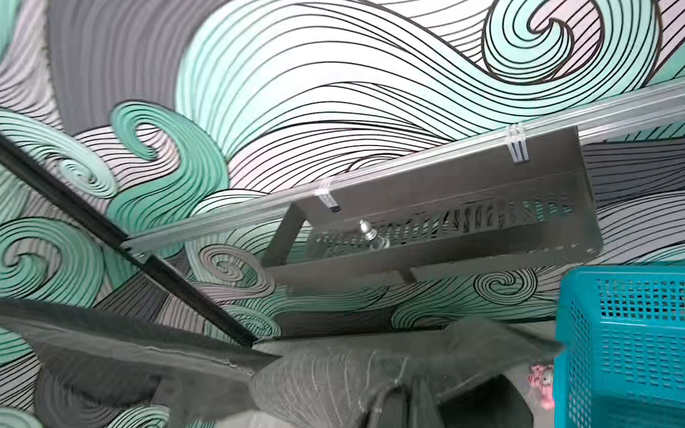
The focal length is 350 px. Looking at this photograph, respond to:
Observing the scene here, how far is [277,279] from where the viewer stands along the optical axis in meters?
0.484

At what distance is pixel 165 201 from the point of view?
722 millimetres

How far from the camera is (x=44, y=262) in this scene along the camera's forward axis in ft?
2.482

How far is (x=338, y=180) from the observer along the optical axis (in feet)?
1.733

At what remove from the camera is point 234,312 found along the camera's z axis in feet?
3.211

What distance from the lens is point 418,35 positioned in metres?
0.366

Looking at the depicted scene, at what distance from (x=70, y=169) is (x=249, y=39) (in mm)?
490

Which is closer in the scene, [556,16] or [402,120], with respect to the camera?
[556,16]

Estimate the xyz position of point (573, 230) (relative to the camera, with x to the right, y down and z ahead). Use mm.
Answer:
(209, 14, 285)

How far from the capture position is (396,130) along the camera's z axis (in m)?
0.455

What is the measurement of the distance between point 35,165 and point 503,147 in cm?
80.9

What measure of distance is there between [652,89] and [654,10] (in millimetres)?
77

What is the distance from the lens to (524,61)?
34.2 cm

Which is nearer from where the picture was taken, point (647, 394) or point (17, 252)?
point (647, 394)

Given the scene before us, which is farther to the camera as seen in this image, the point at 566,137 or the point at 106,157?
the point at 106,157

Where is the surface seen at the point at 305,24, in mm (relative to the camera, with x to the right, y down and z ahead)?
(-39, -203, 403)

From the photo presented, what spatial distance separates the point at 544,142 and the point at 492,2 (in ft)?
0.501

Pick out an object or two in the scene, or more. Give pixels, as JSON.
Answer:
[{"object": "fabric", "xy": [316, 388]}]
